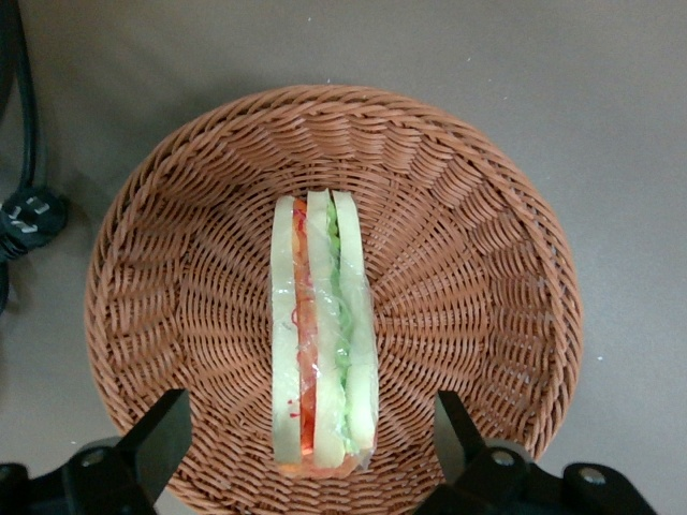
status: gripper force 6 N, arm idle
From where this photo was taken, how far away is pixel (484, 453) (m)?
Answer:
Along the camera's viewing axis, pixel (484, 453) is 0.106 metres out.
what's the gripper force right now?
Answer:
6 N
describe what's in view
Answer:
A wrapped sandwich with red and green fillings lies in a round woven basket on a grey surface, with black gripper fingers at the bottom and a black cable at the left.
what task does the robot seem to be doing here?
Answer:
Picking or placing a sandwich
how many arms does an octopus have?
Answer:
Eight
